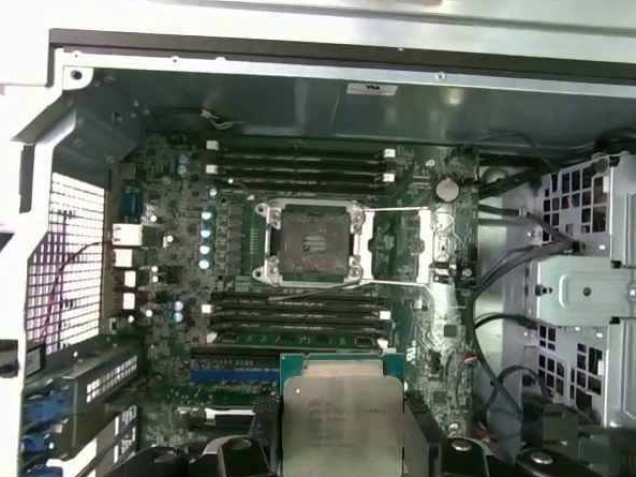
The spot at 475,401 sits 0.373 metres from the camera.
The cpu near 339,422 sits 0.148 metres from the camera.
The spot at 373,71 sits 0.223 metres from the camera.
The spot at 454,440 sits 0.114 metres from the camera.
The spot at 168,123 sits 0.340 metres from the camera.
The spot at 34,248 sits 0.217 metres from the camera.
